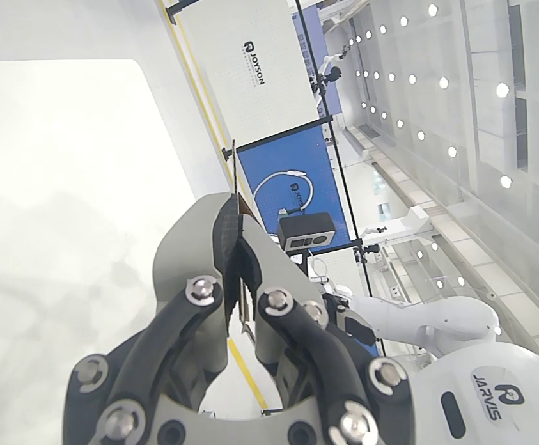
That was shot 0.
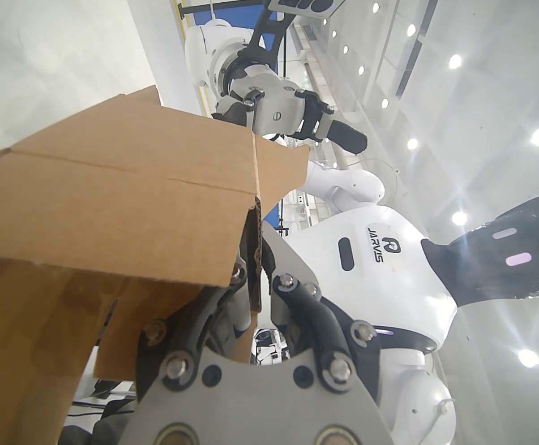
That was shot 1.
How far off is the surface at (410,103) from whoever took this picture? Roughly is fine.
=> about 4.3 m
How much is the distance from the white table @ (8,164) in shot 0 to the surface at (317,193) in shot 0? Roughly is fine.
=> about 3.2 m
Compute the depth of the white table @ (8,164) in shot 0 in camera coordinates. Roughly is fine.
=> about 0.3 m
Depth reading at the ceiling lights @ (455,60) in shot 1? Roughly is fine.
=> about 3.3 m
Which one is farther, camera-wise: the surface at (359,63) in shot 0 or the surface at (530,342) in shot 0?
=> the surface at (359,63) in shot 0
